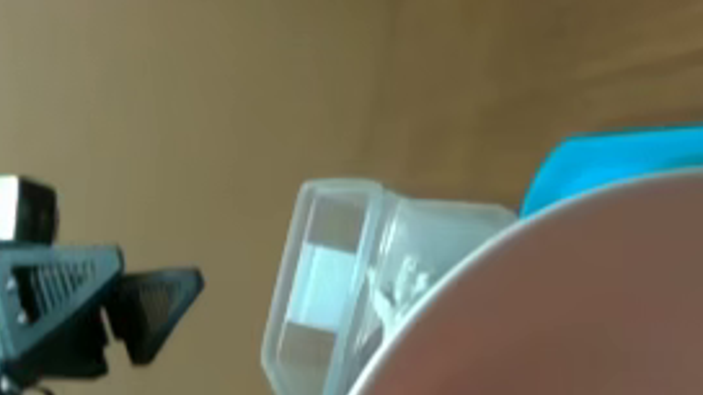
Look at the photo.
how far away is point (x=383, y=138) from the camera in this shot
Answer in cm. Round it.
about 102 cm
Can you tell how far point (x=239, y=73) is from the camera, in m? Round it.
about 1.12 m
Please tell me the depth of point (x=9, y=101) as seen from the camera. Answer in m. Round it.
about 1.06 m
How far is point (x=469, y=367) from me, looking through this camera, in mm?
about 122 mm
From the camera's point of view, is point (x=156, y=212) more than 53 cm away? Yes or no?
yes
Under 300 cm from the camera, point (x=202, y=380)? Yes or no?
yes
